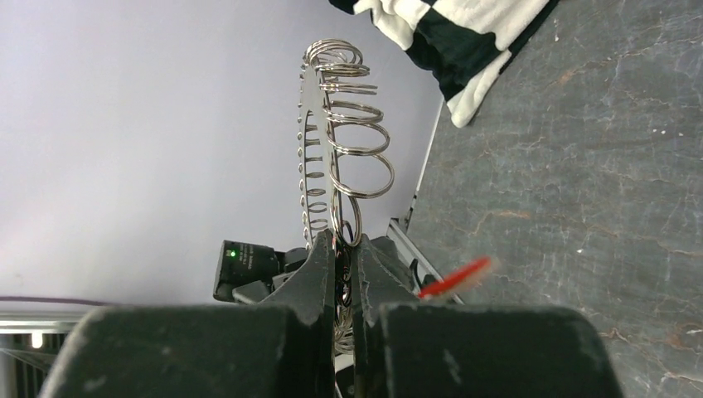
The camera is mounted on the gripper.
Q1. Which is closest to the camera between pixel (359, 249) and pixel (53, 144)?
A1. pixel (359, 249)

Q2. Give me the range from the camera to pixel (583, 47). (Unit: millimetres) Roughly is fine.
A2. 394 millimeters

Q3. Which is farther from the spot the photo was taken from, pixel (590, 172) or pixel (673, 301)?
A3. pixel (590, 172)

Q4. How far away does pixel (461, 126) sit from the point where this was shot, in millimetres? Roughly is fine.
A4. 574 millimeters

Q5. What distance is pixel (657, 65) from the camera at, in millimetres? Roughly is fine.
A5. 319 millimeters

Q6. Based on this photo, what's the distance between pixel (461, 126) and pixel (673, 301), in millimetres? Roughly is fine.
A6. 360 millimeters

